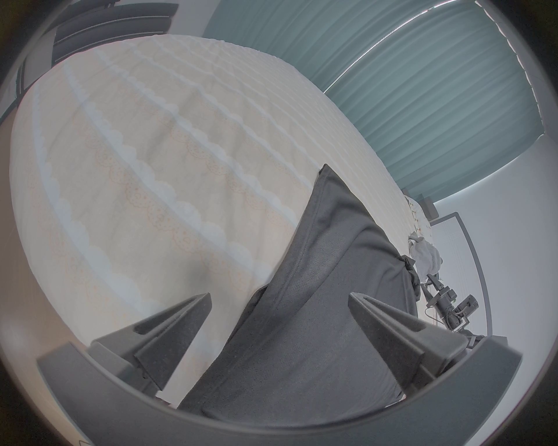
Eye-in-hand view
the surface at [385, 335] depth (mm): 52
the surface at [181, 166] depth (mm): 127
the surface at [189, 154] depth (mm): 135
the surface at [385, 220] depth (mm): 442
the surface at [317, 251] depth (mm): 177
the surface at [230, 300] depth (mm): 113
